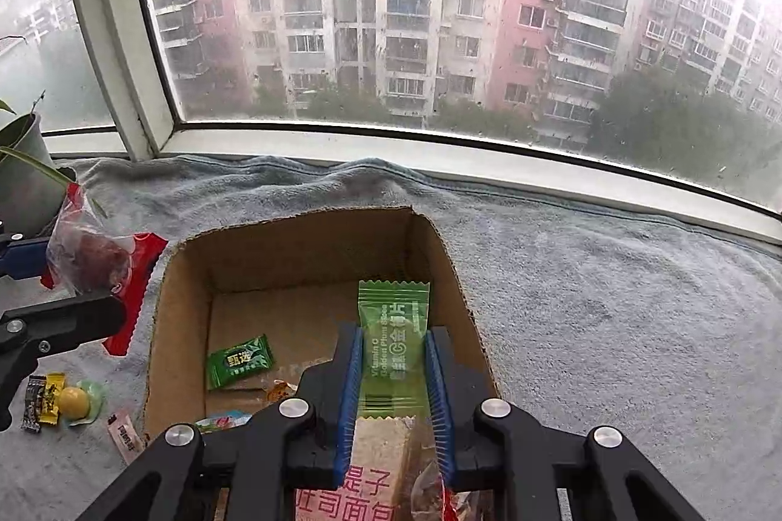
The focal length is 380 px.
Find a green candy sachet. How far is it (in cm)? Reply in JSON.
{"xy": [392, 338], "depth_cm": 11.1}
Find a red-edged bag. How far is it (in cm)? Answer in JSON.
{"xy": [445, 520], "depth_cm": 10.9}
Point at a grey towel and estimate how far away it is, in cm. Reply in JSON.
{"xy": [628, 295], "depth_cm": 25.9}
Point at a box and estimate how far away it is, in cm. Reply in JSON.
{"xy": [180, 320], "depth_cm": 19.9}
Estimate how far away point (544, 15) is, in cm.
24.2
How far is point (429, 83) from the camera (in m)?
0.312
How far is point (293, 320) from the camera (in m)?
0.243
